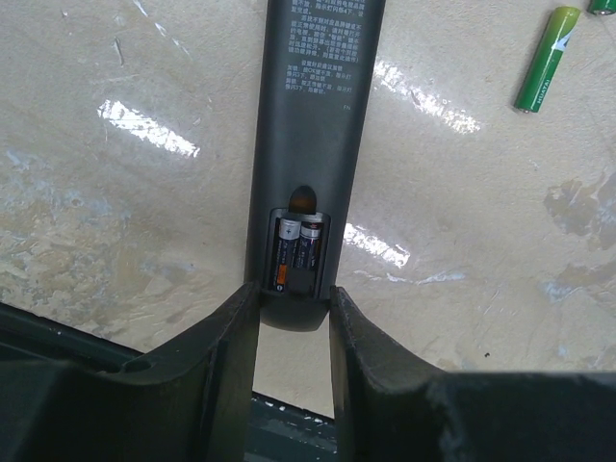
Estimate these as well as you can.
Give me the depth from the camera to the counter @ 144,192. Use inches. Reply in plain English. From where the picture was taken, the counter @ 144,192 is about 7.1 inches away.
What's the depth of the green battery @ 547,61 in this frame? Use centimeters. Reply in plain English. The green battery @ 547,61 lies at roughly 16.4 centimeters from the camera.
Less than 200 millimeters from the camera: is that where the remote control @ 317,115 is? yes
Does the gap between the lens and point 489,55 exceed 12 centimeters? yes
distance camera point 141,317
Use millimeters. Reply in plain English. From the viewpoint of this photo, point 141,317 is 203 millimeters away.
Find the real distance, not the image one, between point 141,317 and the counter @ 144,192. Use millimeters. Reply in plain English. Straight-line distance, point 141,317 to the counter @ 144,192: 71 millimeters.
